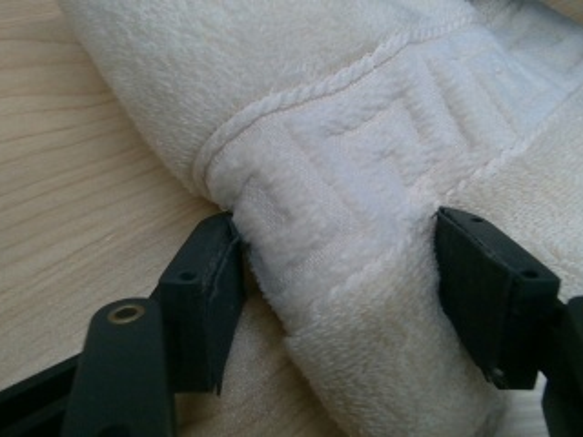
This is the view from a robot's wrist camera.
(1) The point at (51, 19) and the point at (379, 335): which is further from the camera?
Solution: point at (51, 19)
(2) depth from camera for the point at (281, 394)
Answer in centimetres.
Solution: 9.8
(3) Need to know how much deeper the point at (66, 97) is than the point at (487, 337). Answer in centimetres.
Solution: 5.2
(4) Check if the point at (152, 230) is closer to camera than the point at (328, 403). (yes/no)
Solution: no
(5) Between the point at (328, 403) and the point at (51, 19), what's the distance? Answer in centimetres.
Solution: 15.6
